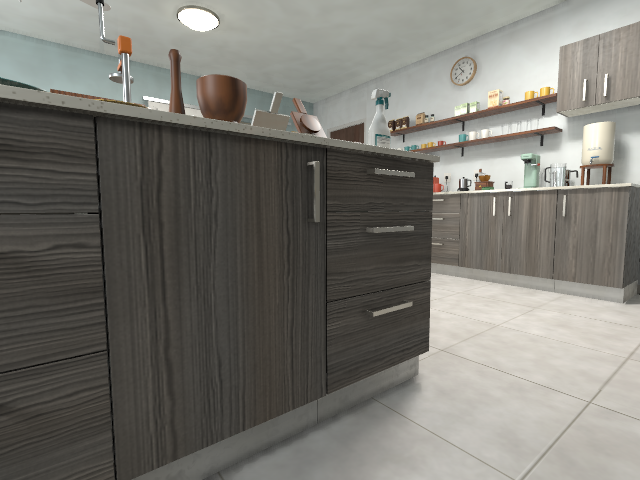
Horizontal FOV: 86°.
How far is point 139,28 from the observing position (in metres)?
3.597

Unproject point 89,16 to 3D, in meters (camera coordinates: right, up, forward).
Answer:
(-2.255, 2.186, 3.372)

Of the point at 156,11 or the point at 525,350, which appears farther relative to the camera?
the point at 156,11

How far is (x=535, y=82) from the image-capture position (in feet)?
11.068

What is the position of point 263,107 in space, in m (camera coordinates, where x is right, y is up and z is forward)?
(-0.908, 2.129, 5.538)

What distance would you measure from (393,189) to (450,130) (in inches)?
131.95

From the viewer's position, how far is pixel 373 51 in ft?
13.572

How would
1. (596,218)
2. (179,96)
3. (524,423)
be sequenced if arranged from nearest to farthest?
(179,96) → (524,423) → (596,218)

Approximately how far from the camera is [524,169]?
3301 millimetres

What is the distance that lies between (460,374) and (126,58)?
1773mm

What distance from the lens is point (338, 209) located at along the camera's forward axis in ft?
3.511

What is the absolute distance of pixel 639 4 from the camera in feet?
9.068

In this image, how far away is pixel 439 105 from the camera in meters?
4.199

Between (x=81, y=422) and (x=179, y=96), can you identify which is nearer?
(x=81, y=422)

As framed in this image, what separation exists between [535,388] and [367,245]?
918 mm

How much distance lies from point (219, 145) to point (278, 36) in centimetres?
356.9

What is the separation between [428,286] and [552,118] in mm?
2914

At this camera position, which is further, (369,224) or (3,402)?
(369,224)

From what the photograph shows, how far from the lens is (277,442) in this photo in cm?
104.6

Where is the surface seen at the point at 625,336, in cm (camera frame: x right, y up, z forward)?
(169.8, -53.6, 191.5)

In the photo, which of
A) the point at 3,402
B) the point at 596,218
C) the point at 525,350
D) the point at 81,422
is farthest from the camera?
the point at 596,218

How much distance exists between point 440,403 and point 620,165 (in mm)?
2937

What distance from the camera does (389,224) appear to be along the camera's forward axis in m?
1.223
